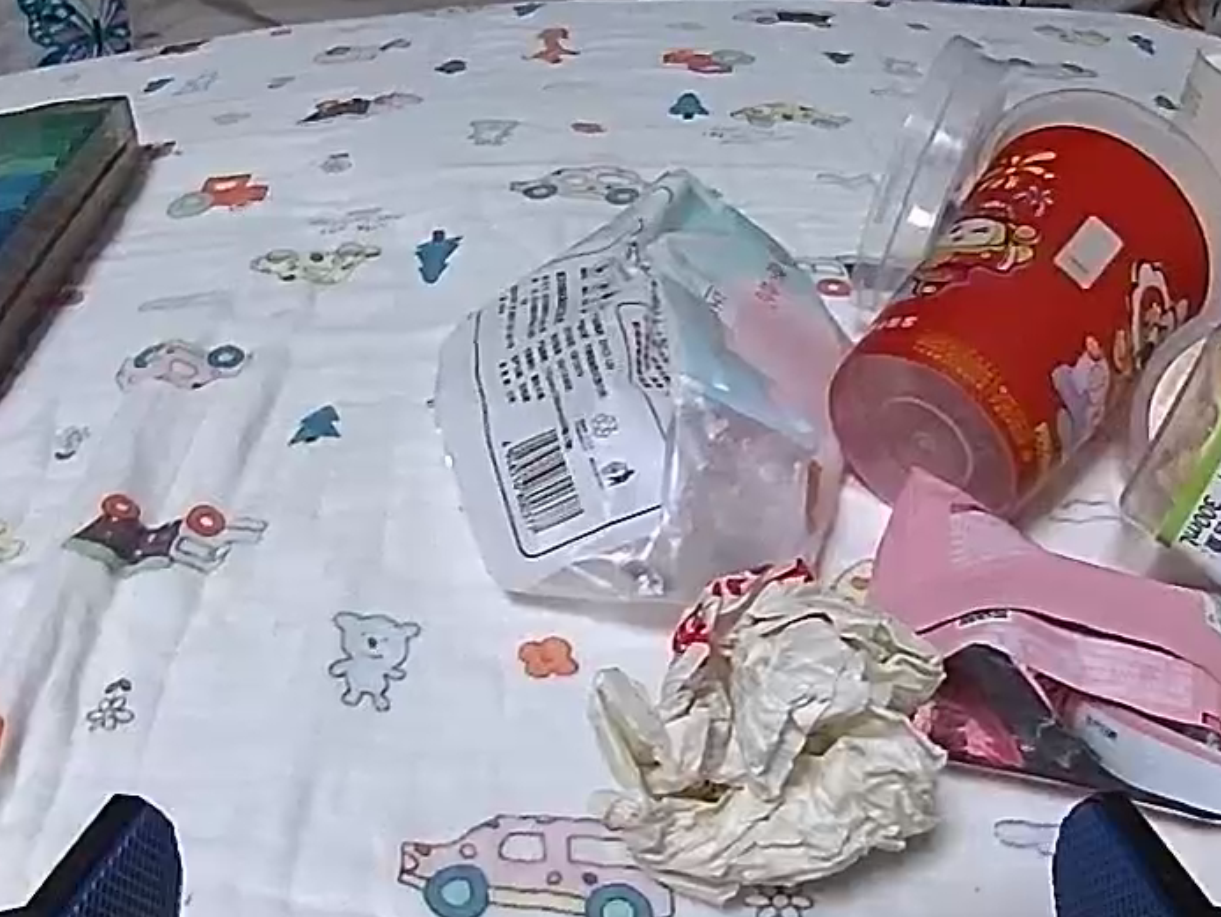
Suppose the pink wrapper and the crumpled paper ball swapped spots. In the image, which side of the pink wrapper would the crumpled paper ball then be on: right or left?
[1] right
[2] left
1

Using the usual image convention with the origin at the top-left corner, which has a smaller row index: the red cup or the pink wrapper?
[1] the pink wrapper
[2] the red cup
2

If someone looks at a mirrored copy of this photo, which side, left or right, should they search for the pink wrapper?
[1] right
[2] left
2

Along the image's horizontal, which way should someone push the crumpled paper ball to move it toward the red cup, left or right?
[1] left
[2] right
2

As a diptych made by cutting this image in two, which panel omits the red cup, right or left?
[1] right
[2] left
2

